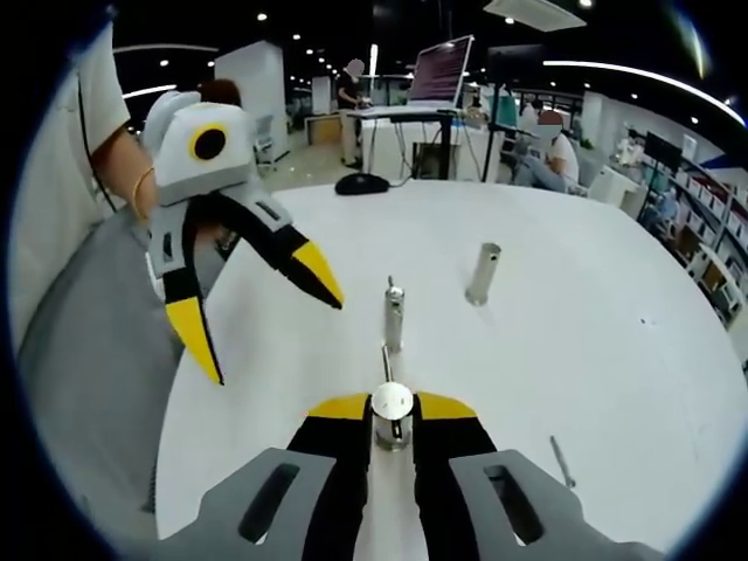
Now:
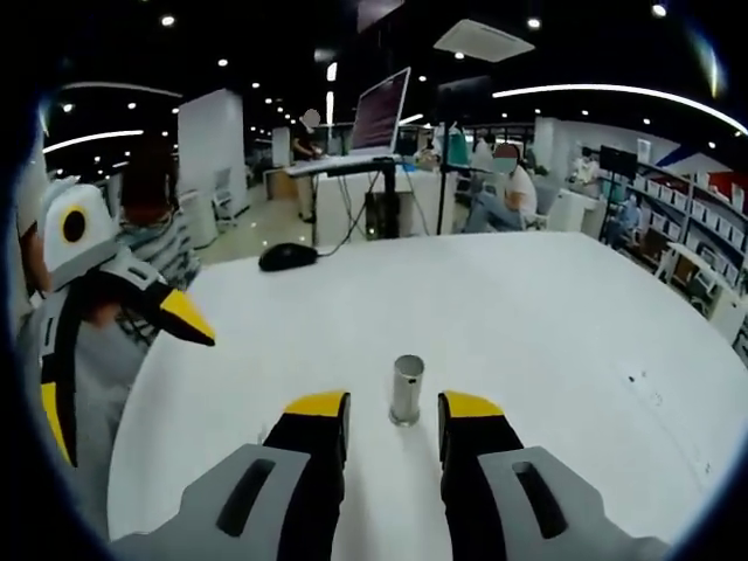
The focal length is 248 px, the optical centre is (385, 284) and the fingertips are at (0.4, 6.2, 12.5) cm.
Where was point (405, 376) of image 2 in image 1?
[489, 253]
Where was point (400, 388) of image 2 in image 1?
[482, 264]
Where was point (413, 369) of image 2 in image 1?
[494, 249]
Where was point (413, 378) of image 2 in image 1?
[494, 255]
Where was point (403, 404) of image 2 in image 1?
[482, 282]
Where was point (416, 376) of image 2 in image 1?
[496, 254]
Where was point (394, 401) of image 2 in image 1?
[474, 279]
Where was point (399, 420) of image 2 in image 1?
[474, 298]
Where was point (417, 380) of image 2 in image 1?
[496, 258]
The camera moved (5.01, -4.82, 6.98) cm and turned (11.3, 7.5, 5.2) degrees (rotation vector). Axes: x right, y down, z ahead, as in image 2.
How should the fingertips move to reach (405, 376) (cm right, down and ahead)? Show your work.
Match in image 1: (489, 253)
Lens distortion: too large to triangulate
Depth by eye ≈ 14.6 cm
Right of the camera ≈ 1.2 cm
Down from the camera ≈ 5.6 cm
Offset = (right, down, depth) - fingertips = (1.2, 5.6, 14.6) - (0.4, 6.2, 12.5) = (0.8, -0.6, 2.1) cm
If I closed now, would that point be between the fingertips? no
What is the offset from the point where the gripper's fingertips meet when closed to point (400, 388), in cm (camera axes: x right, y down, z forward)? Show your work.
Match in image 1: (482, 264)
Lens distortion: too large to triangulate
Depth by eye ≈ 15.4 cm
Right of the camera ≈ 1.0 cm
Down from the camera ≈ 6.9 cm
Offset = (right, down, depth) - fingertips = (1.0, 6.9, 15.4) - (0.4, 6.2, 12.5) = (0.6, 0.7, 2.9) cm
If I closed now, would that point be between the fingertips? no
